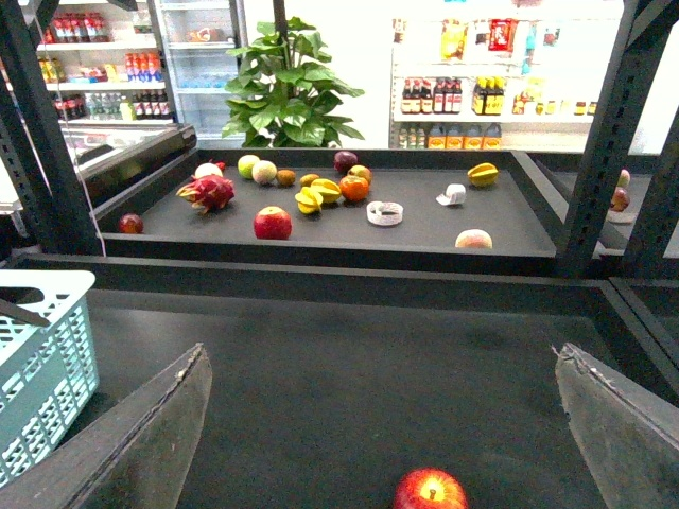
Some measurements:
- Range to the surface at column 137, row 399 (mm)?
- 76 millimeters.
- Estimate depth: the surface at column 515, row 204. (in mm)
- 1227 millimeters.
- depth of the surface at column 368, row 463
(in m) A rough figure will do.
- 0.54 meters.
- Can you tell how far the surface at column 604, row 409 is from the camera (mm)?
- 82 millimeters.
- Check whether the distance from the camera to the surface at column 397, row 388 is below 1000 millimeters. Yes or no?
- Yes.
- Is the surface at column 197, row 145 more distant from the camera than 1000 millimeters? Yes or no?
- Yes.
